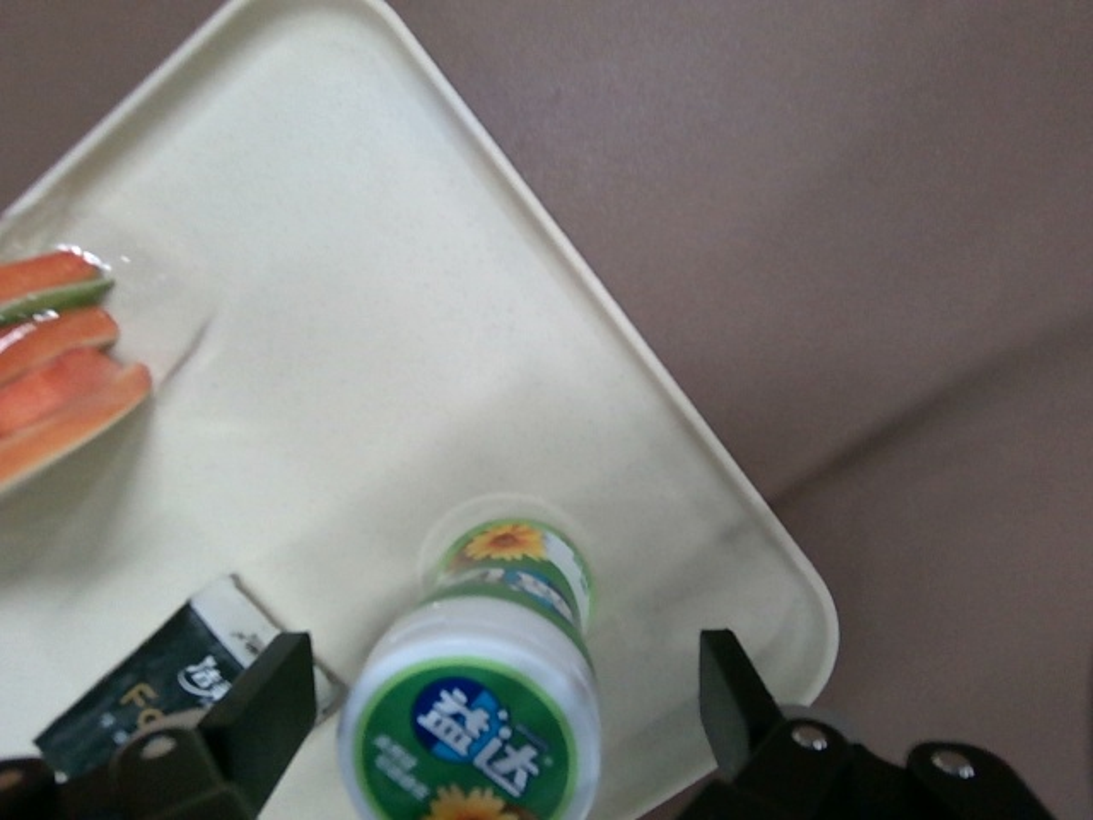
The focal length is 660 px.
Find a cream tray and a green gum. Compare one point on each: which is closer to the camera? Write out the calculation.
Cream tray: pixel (427, 308), depth ≈ 20.1 cm
Green gum: pixel (487, 684), depth ≈ 12.8 cm
Depths: 12.8 < 20.1
Closer to the camera: green gum
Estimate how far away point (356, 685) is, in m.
0.135
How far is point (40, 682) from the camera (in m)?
0.227
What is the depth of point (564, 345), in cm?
19.9
